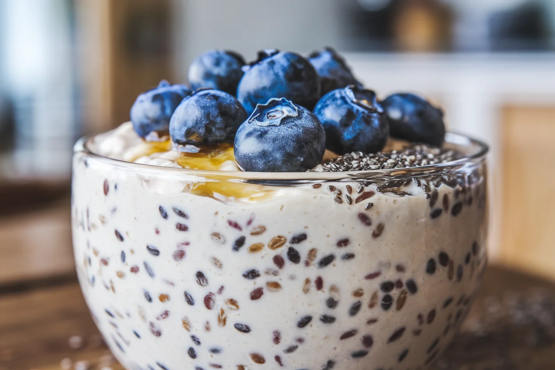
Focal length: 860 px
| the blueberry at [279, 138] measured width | 1.7 centimeters |
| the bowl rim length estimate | 8.0 centimeters |
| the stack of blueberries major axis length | 6.4 centimeters |
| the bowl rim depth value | 16.0 centimeters |
